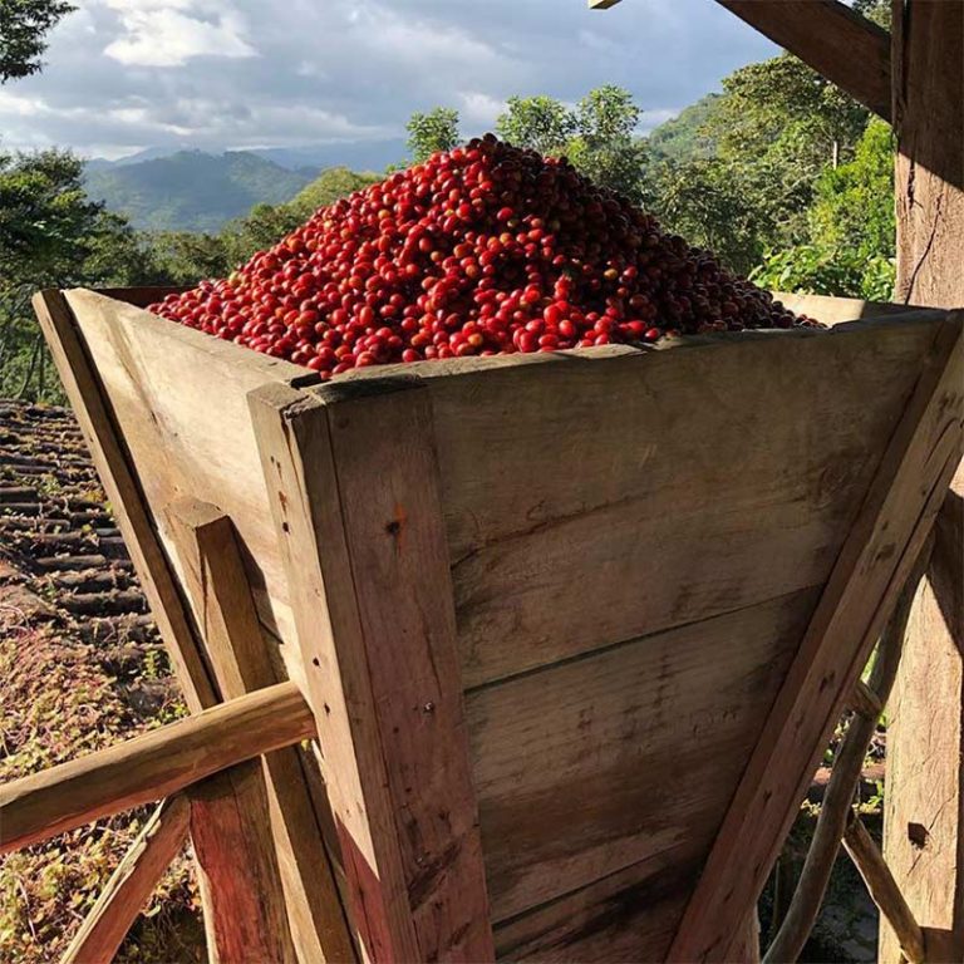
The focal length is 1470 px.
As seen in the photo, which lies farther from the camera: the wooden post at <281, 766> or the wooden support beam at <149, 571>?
The wooden support beam.
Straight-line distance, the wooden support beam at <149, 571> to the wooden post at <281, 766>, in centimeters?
Approx. 32.1 centimeters.
